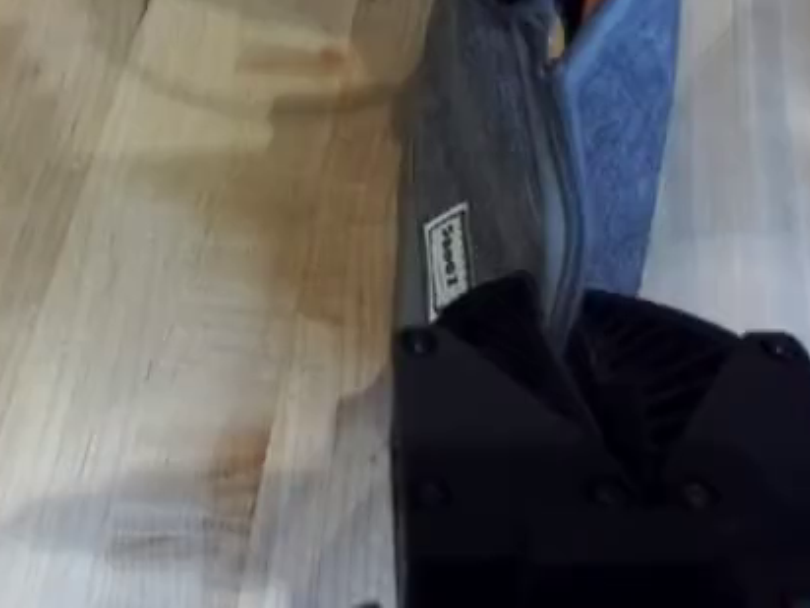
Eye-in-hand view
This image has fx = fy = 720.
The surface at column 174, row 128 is 0.0 centimetres above the table.
